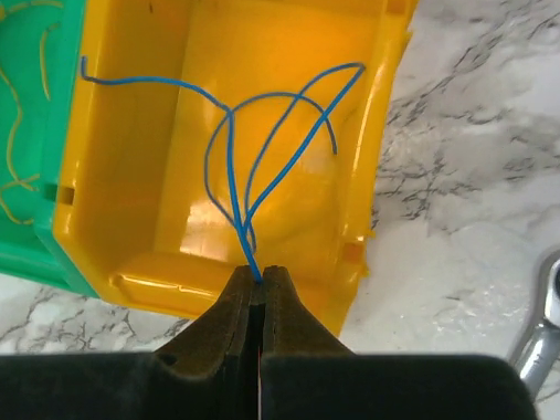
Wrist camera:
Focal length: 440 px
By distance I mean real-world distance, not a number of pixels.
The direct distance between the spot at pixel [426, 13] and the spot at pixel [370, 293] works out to 14.8 cm.
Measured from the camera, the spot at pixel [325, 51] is 22.8 cm away.
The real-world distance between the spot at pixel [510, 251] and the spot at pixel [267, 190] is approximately 13.0 cm.
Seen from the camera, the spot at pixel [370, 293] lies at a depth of 23.2 cm.
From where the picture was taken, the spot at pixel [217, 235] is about 24.2 cm away.
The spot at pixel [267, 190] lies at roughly 23.4 cm from the camera.
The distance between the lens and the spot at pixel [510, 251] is 22.1 cm.
